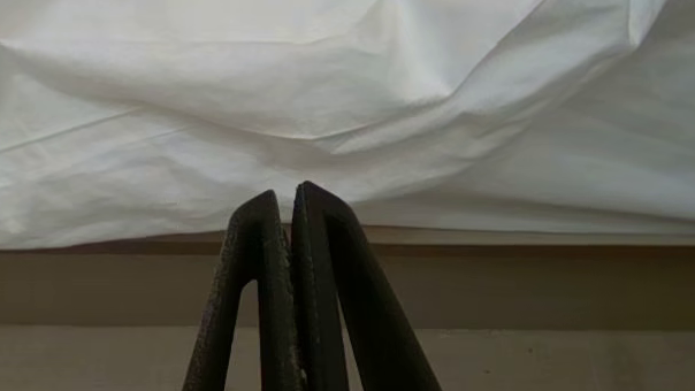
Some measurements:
- sensor-to-spot at (5, 69) distance: 330 mm
- depth of the spot at (587, 277): 946 mm
- line length the spot at (617, 7) to the spot at (96, 60): 217 mm
